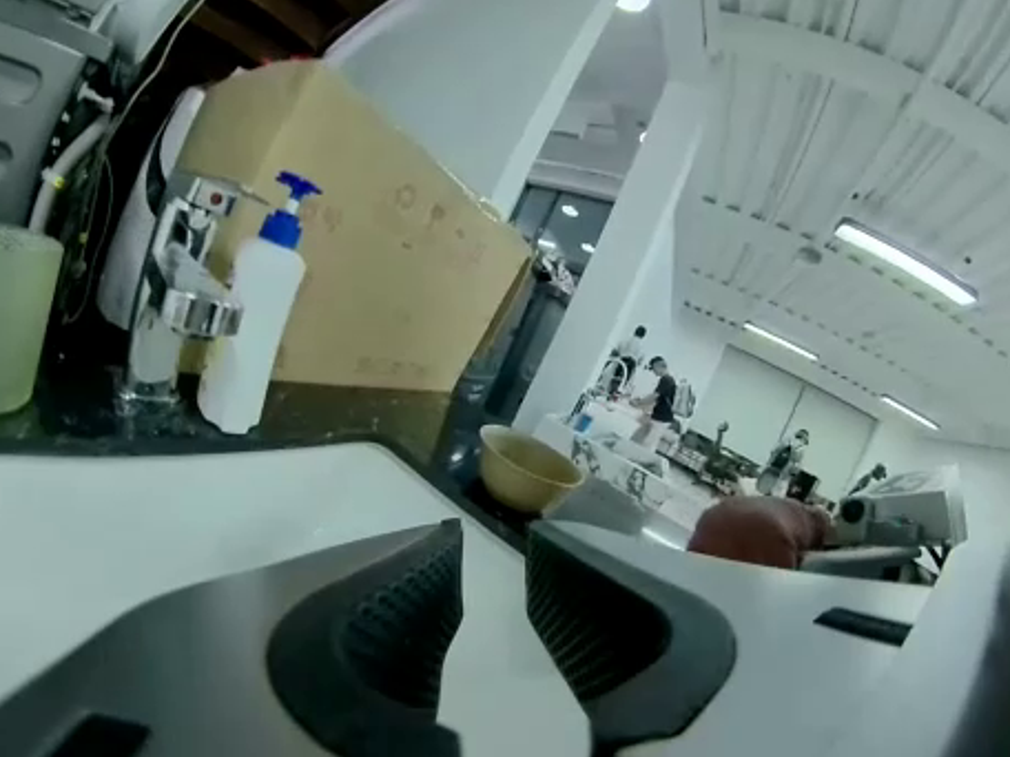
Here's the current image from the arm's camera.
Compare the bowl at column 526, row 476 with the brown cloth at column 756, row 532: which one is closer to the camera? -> brown cloth
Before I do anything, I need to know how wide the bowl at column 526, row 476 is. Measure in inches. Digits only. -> 3.7
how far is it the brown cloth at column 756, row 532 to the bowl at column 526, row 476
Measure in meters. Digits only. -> 0.199
